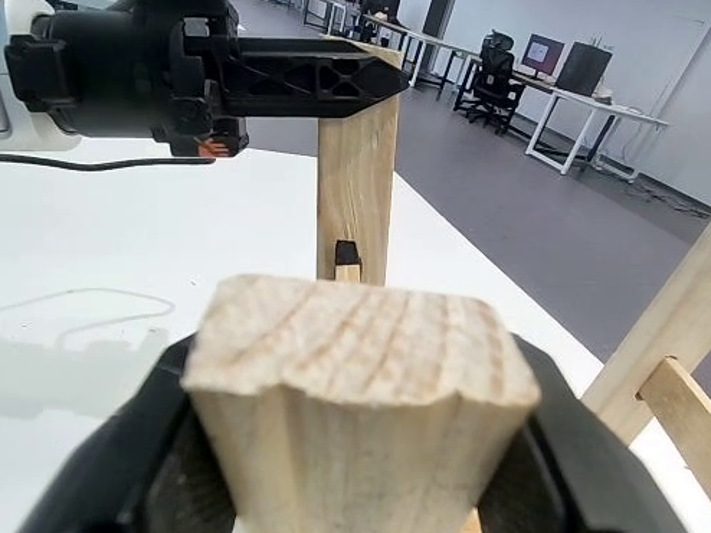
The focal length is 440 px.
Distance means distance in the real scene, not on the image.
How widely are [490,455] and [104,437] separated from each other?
0.180ft

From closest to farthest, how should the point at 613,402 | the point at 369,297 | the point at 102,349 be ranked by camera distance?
the point at 369,297 → the point at 613,402 → the point at 102,349

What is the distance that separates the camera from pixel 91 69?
174 mm

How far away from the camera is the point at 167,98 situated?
176mm

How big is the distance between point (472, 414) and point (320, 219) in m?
0.162

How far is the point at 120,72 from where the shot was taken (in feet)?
0.572

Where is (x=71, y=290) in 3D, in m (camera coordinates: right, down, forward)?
(-0.217, 0.019, 0.338)

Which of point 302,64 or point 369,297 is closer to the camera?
point 369,297

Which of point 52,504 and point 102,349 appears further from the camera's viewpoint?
point 102,349

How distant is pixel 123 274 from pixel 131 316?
0.178ft

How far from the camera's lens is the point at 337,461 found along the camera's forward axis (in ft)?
0.209

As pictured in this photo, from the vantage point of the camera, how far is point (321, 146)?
0.198m

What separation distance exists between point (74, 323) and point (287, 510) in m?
0.305

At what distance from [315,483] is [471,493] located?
0.025 meters

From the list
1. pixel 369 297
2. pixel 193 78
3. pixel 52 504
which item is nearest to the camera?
pixel 52 504

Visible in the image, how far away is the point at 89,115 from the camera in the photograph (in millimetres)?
183

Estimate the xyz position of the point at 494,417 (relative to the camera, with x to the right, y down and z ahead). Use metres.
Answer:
(0.020, 0.021, 0.060)

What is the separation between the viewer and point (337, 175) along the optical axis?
0.202m

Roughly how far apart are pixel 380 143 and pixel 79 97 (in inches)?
4.75

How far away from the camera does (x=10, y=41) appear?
165 mm

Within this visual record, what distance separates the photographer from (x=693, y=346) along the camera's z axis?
19.7cm

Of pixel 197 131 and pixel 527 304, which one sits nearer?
pixel 197 131

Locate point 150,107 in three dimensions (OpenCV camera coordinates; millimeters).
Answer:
(-81, -62, 180)
